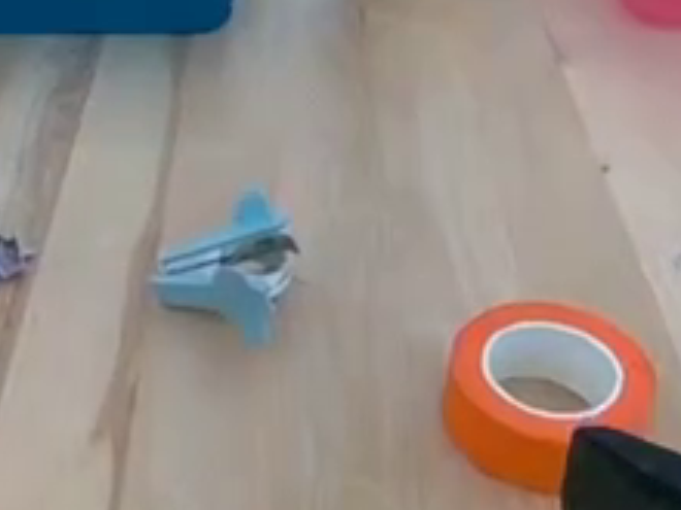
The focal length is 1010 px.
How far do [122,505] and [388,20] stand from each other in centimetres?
34.7

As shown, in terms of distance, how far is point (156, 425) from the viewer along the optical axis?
1.080 ft

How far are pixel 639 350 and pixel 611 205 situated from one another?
11.7cm

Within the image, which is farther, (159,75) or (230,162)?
(159,75)

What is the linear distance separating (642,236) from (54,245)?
0.236m

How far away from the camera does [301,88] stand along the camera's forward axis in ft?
1.664

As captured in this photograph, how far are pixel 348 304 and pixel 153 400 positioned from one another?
86 mm

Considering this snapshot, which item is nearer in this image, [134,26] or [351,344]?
[351,344]

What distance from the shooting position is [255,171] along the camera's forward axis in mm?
448

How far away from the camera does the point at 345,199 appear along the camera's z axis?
437mm

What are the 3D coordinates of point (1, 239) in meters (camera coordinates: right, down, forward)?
(-0.136, -0.007, 0.385)

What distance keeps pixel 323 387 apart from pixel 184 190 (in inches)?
5.07

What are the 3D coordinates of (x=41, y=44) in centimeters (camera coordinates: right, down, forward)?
(-16.3, -11.5, 53.2)

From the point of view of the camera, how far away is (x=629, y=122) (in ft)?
1.626

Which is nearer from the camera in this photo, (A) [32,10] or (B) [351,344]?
(B) [351,344]

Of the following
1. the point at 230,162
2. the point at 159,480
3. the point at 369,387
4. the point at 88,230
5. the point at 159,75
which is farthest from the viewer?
the point at 159,75

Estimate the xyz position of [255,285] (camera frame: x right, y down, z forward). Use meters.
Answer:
(-0.031, 0.011, 0.349)

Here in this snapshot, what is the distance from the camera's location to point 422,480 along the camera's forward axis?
32.1cm

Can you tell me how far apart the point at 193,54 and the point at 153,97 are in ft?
0.155

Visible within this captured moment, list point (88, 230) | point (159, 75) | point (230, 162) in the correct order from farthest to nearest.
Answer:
1. point (159, 75)
2. point (230, 162)
3. point (88, 230)

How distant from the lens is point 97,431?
12.78 inches

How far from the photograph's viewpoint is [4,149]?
0.451 m

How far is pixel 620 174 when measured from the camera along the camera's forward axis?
18.15 inches
